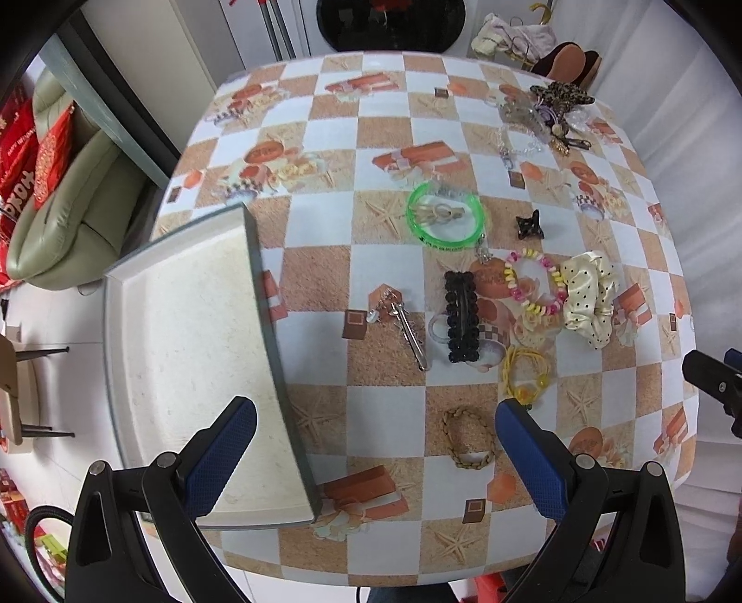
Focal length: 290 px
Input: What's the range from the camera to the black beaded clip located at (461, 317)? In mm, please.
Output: 239
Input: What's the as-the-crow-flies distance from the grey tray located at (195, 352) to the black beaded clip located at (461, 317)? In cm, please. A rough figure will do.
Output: 25
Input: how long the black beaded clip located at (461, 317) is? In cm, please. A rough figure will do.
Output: 8
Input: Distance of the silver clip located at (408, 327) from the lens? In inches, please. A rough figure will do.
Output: 9
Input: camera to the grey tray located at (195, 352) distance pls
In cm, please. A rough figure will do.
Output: 24
